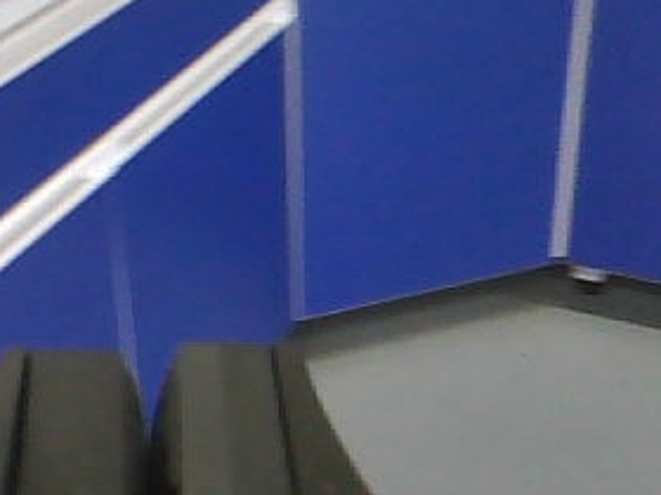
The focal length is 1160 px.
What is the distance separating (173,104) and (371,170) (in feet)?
1.454

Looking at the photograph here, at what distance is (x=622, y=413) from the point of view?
61.80 inches

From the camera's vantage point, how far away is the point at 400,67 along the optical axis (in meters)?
1.452

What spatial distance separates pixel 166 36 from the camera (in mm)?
1082

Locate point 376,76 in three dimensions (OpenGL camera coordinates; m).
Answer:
(0.057, 0.211, -1.445)

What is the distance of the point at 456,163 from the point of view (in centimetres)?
156.7

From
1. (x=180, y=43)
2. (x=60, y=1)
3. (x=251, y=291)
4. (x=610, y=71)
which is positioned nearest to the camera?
(x=60, y=1)

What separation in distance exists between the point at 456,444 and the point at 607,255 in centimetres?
36.9

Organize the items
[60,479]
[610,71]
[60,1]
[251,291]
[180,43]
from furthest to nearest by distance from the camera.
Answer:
[610,71] > [251,291] > [180,43] > [60,1] > [60,479]

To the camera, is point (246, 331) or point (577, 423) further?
point (577, 423)

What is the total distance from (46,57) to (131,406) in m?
0.832

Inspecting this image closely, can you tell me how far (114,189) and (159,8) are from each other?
17.5cm

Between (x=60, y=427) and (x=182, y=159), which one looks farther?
(x=182, y=159)

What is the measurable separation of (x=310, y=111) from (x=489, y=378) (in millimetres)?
450

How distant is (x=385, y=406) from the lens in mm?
1565

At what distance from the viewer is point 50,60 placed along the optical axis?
2.981 ft

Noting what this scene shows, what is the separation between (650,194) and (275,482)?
1575 mm

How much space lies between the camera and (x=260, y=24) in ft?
4.206

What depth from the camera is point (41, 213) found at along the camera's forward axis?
948 millimetres

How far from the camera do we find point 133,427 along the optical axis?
0.351 ft

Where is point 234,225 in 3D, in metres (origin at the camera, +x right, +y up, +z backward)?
(-0.109, 0.024, -1.338)

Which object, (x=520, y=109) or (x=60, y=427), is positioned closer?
(x=60, y=427)

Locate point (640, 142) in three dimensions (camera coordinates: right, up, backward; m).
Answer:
(0.394, 0.139, -1.579)
